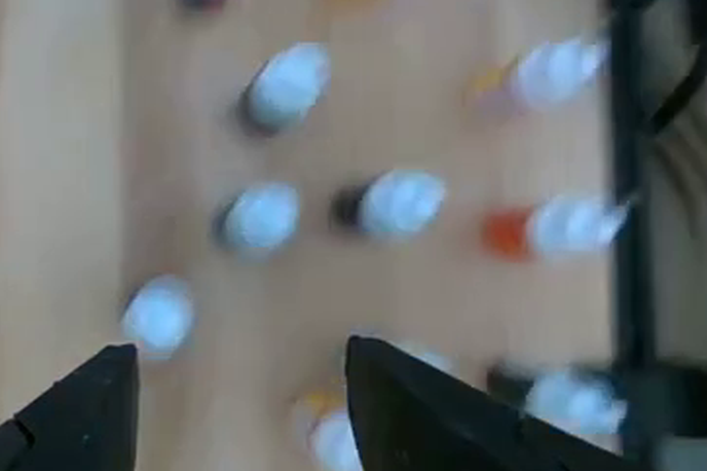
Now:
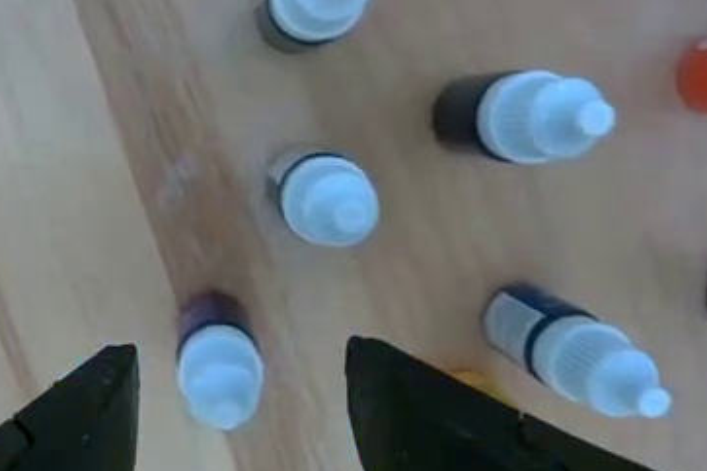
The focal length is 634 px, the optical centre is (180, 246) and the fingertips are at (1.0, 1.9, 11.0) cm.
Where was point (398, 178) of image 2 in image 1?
[302, 240]
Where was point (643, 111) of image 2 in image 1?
[456, 246]
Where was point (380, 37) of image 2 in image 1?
[311, 143]
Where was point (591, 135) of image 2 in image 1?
[421, 213]
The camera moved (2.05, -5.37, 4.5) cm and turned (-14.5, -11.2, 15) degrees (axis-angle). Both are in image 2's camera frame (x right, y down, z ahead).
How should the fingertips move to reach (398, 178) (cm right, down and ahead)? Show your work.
In image 1: (302, 240)
Lens distortion: small
Corrected for the turn = (302, 240) rotated by (14.5, 11.2, -15) degrees = (416, 19)
Disparity in y = 19 − 178 = -159 px
Pixels from centre = 19 − 246 = -227 px
Depth = (focal length × move down − pixels from centre × move ahead) / disparity = (634 × (-5.37) − (-227) × 4.5) / (-159) = (-3404.58 − (-1021.5)) / (-159) = -2383.08 / (-159) = 15.0 cm
Right of the camera = (x − centre x) × depth / focal length = (398 − 180) × 15.0 / 634 = 5.2 cm
Down from the camera = (y − centre y) × depth / focal length = (178 − 246) × 15.0 / 634 = -1.6 cm
From the fingertips = (right, down, depth) − fingertips = (5.2, -1.6, 15.0) − (1.0, 1.9, 11.0) = (4.2, -3.5, 4.0) cm
Between the fingers? no
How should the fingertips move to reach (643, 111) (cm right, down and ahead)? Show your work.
In image 1: (456, 246)
Lens distortion: small
Corrected for the turn = (456, 246) rotated by (14.5, 11.2, -15) degrees = (604, -30)
Disparity in y = -30 − 111 = -141 px
Pixels from centre = -30 − 246 = -276 px
Depth = (focal length × move down − pixels from centre × move ahead) / disparity = (634 × (-5.37) − (-276) × 4.5) / (-141) = (-3404.58 − (-1242)) / (-141) = -2162.58 / (-141) = 15.3 cm
Right of the camera = (x − centre x) × depth / focal length = (643 − 180) × 15.3 / 634 = 11.2 cm
Down from the camera = (y − centre y) × depth / focal length = (111 − 246) × 15.3 / 634 = -3.3 cm
From the fingertips = (right, down, depth) − fingertips = (11.2, -3.3, 15.3) − (1.0, 1.9, 11.0) = (10.2, -5.2, 4.3) cm
Between the fingers? no
